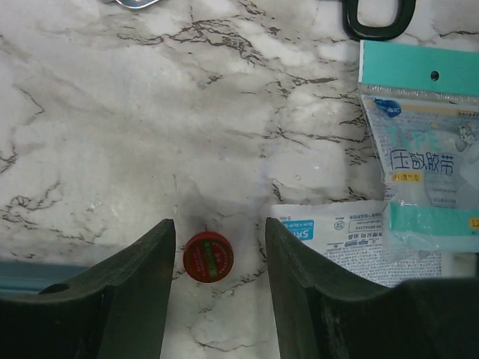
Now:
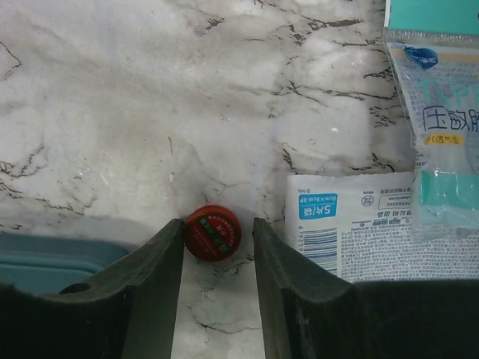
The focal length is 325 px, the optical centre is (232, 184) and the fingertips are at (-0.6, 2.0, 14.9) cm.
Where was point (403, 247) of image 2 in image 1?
[371, 264]
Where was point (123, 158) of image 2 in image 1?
[132, 192]
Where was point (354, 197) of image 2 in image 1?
[328, 223]
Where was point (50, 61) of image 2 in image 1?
[70, 108]
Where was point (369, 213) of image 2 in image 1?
[341, 236]
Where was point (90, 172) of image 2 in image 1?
[101, 205]
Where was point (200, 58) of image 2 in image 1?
[201, 107]
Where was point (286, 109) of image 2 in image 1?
[275, 150]
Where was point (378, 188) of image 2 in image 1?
[348, 214]
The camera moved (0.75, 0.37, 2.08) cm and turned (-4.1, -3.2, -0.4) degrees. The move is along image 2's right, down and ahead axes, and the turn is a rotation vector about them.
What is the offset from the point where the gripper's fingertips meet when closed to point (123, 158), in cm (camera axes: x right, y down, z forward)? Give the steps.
Match in image 1: (132, 192)
Lens distortion: small
Without the rotation = (132, 192) rotated by (4.1, 3.2, 0.4) degrees = (152, 168)
Disparity in x = 152 − 123 = 29 px
Pixels from centre = 152 − 232 = -80 px
Depth = (focal length × move right − pixels from centre × move ahead) ÷ disparity = (325 × 0.75 − (-80) × 2.08) ÷ 29 = (243.75 − (-166.4)) ÷ 29 = 410.15 ÷ 29 = 14.1 cm
Right of the camera = (x − centre x) × depth ÷ focal length = (123 − 232) × 14.1 ÷ 325 = -4.7 cm
Down from the camera = (y − centre y) × depth ÷ focal length = (158 − 184) × 14.1 ÷ 325 = -1.1 cm
Offset = (right, down, depth) − fingertips = (-4.7, -1.1, 14.1) − (-0.6, 2.0, 14.9) = (-4.1, -3.1, -0.8) cm
Would the fingertips close on that exact spot? no
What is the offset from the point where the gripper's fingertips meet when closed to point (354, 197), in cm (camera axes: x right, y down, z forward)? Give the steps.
Match in image 1: (328, 223)
Lens distortion: small
Without the rotation = (328, 223) rotated by (4.1, 3.2, 0.4) degrees = (347, 201)
Disparity in x = 347 − 354 = -7 px, too small to triangulate
Estimated depth ≈ 13.1 cm
Right of the camera = (x − centre x) × depth ÷ focal length = (354 − 232) × 13.1 ÷ 325 = 4.9 cm
Down from the camera = (y − centre y) × depth ÷ focal length = (197 − 184) × 13.1 ÷ 325 = 0.5 cm
Offset = (right, down, depth) − fingertips = (4.9, 0.5, 13.1) − (-0.6, 2.0, 14.9) = (5.5, -1.5, -1.8) cm
Would the fingertips close on that exact spot? no
